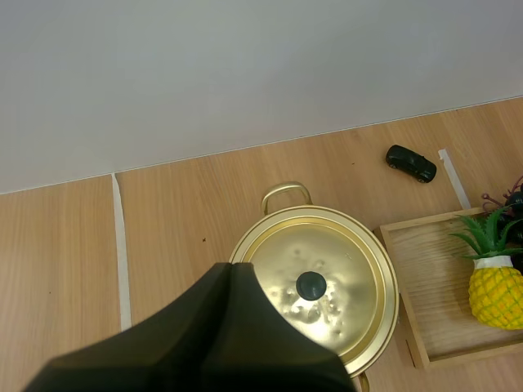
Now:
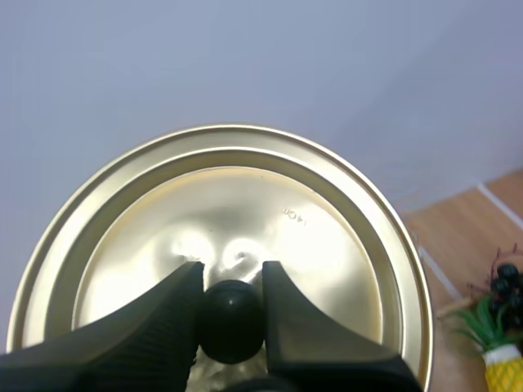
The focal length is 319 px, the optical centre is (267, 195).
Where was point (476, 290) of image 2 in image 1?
[489, 201]
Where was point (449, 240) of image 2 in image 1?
[477, 149]
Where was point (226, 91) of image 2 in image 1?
out of view
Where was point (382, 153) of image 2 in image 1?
[448, 26]
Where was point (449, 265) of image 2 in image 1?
[469, 174]
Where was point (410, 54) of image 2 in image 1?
out of view
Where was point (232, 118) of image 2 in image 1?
out of view
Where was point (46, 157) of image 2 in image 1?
out of view
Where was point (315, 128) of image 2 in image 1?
out of view
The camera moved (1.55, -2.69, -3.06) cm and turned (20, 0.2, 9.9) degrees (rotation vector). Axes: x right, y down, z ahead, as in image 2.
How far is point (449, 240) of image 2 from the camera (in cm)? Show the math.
Same point in image 1: (477, 149)
Lens distortion: small
Without the rotation = (477, 149) rotated by (-20, -0.2, -9.9) degrees = (472, 226)
Parallax in x = 472 - 449 = 23 px
Pixels from centre = 472 - 267 = 205 px
Depth = (focal length × move right - pixels from centre × move ahead) / parallax = (319 × 1.55 - 205 × (-3.06)) / 23 = (494.45 - (-627.3)) / 23 = 1121.75 / 23 = 48.8 cm
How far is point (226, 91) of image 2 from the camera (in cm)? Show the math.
Same point in image 1: out of view, so can't triangulate
Depth ≈ 24.3 cm
